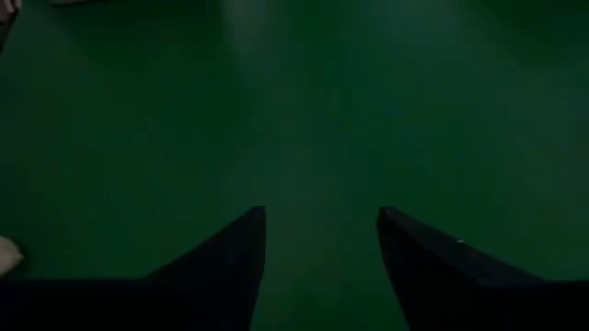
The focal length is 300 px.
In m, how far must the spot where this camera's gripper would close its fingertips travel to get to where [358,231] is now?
0.088

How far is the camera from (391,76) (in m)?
0.248

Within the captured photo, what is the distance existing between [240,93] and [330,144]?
9.1 centimetres

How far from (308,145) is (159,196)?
11.3 centimetres

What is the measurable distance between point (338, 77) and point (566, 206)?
0.592 feet

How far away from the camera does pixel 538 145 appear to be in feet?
0.684

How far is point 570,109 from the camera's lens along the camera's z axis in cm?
22.1

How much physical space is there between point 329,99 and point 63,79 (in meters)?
0.248

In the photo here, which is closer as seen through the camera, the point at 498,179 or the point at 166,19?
the point at 498,179

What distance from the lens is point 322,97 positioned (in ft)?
0.799

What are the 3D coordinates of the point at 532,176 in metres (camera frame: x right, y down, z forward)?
(0.157, 0.006, 0.198)

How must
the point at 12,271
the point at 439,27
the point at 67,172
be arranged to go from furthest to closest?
the point at 439,27
the point at 67,172
the point at 12,271

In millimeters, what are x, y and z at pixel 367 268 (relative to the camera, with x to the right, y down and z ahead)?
(42, 61, 179)

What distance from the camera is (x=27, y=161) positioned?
0.236 m

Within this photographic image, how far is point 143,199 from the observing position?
0.697 feet

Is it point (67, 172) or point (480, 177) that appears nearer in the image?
point (480, 177)

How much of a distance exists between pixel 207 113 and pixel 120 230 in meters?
0.108

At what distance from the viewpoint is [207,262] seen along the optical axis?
65mm

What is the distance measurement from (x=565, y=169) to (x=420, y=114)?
3.94 inches

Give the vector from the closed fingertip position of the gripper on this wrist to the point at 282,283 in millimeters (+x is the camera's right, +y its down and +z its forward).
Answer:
(-19, 51, 69)

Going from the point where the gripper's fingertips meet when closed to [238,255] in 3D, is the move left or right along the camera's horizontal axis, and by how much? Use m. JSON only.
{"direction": "left", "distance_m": 0.024}

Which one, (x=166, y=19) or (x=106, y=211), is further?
(x=166, y=19)

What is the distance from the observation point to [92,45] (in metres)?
0.297

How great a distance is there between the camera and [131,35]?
0.983 feet

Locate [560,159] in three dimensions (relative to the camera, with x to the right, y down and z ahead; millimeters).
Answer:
(180, -5, 202)

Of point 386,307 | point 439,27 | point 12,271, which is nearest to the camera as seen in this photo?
point 386,307

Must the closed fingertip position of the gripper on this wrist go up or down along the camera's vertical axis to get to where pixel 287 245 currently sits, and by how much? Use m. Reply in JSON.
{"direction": "down", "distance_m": 0.031}
